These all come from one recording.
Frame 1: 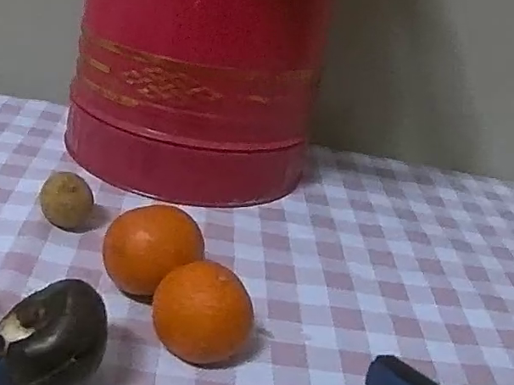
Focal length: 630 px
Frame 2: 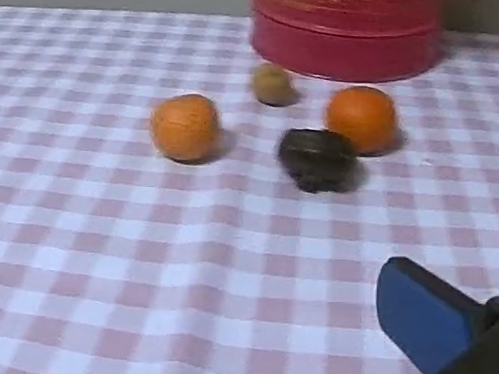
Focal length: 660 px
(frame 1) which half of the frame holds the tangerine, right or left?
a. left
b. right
a
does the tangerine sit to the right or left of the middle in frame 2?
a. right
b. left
a
